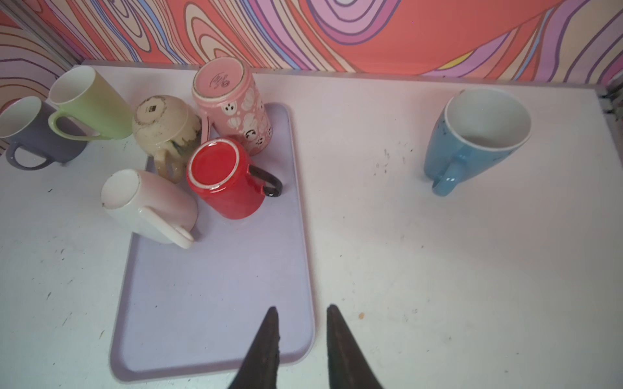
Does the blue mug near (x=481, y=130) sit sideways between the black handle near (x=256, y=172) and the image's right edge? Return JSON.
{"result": "yes"}
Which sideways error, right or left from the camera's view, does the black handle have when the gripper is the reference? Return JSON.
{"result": "left"}
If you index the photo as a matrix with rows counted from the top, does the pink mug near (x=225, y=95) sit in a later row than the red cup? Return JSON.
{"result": "no"}
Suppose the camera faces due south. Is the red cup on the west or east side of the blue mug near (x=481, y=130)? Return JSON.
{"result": "east"}
